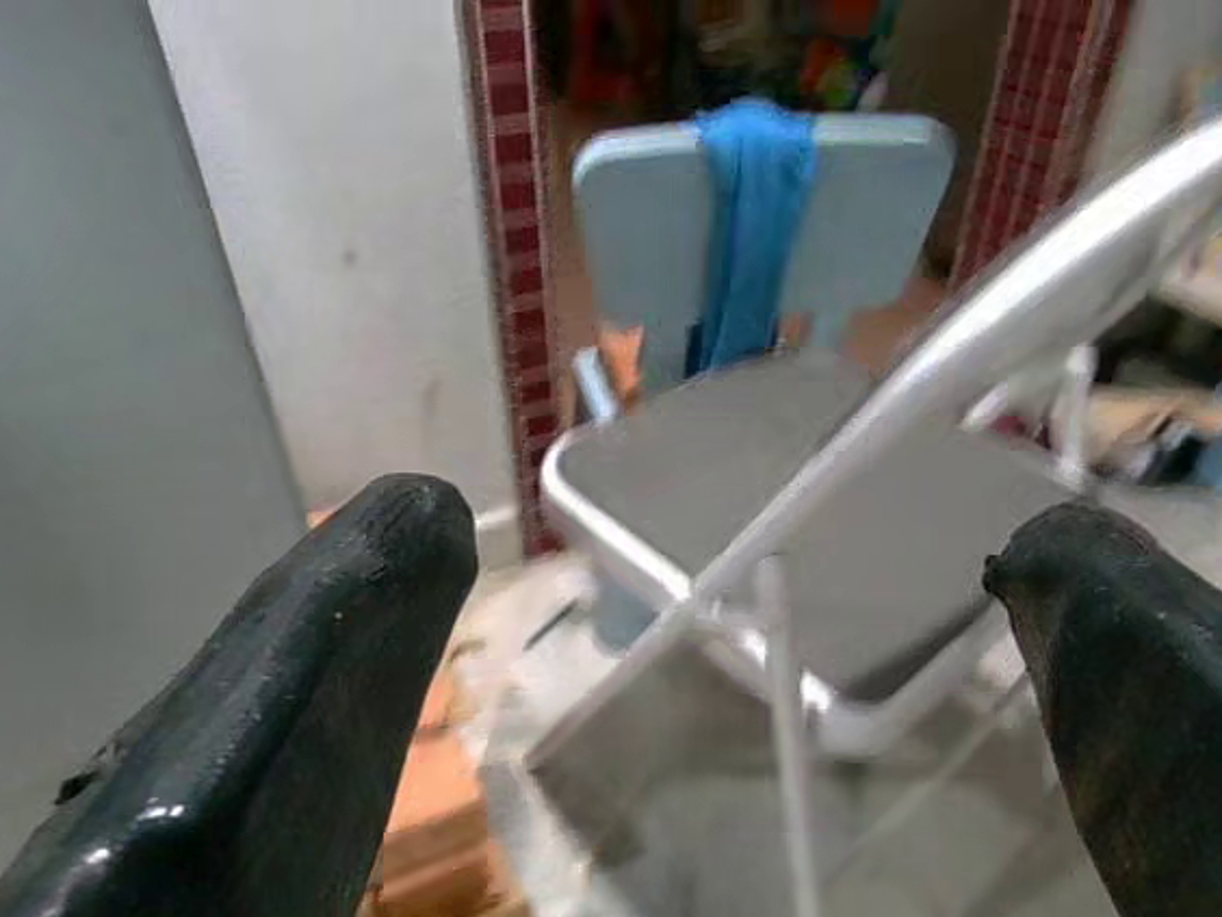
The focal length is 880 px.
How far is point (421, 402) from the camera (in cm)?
108.2
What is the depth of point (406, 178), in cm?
94.1
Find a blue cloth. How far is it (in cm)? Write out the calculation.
Location: (752, 183)
Edge pixels: (748, 358), (755, 98)
Apparent size = sqrt((755 - 748)**2 + (358 - 98)**2) = 260 px
Real size ~ 24.8 cm
Depth = focal length * real size / apparent size = 880 * 24.8 / 260 = 83.9 cm
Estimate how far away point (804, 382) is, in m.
0.883
